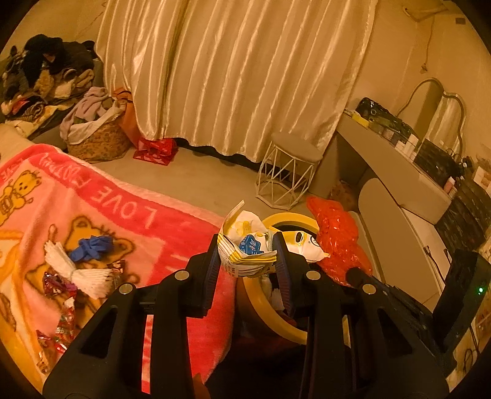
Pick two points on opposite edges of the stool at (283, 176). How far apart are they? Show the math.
Real size ≈ 51.7 cm
Endpoints: (270, 206), (300, 138)
Apparent size = √((300 − 270)² + (206 − 138)²) = 74 px
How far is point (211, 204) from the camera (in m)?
1.179
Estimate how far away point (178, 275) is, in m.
0.076
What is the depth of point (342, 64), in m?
0.910
